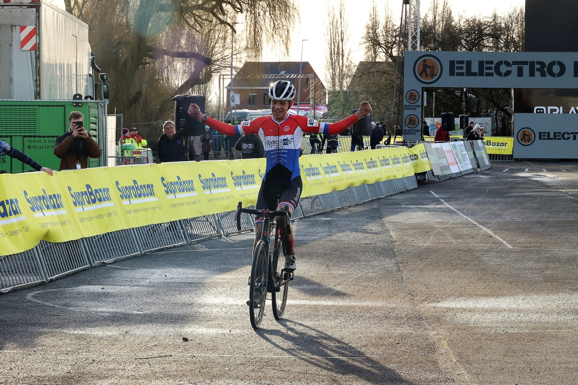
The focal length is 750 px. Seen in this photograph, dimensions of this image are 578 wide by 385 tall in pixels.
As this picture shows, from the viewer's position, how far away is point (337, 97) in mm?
64625

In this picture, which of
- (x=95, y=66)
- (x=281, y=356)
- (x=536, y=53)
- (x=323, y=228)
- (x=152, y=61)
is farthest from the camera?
(x=536, y=53)

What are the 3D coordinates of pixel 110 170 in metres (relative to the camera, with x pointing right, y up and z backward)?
(-2.45, 0.31, -10.30)

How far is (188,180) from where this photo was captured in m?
12.0

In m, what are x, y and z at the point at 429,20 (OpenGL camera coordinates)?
(10.88, 13.30, -58.16)

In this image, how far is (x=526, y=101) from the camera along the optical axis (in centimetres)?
4175

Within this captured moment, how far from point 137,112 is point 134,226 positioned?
22.3 meters

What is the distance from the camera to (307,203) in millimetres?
16109

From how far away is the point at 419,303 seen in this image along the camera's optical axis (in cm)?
755

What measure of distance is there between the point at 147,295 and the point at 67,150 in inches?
154

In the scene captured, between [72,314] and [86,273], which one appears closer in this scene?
[72,314]

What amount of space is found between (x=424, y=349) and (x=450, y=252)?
17.3ft

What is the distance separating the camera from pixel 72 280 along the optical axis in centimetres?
878

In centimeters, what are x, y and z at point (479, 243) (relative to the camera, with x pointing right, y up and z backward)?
(300, -81, -1182)

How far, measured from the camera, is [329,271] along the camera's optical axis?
30.9ft

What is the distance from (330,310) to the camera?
7.21 metres

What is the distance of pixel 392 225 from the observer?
14.2m

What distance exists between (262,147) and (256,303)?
30.9 feet

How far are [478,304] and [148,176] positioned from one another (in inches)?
218

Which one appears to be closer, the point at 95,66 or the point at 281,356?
the point at 281,356

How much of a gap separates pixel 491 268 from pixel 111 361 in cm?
565

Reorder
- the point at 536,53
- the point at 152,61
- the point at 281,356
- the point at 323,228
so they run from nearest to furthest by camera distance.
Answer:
the point at 281,356, the point at 323,228, the point at 152,61, the point at 536,53

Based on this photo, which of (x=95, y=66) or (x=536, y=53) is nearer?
(x=95, y=66)
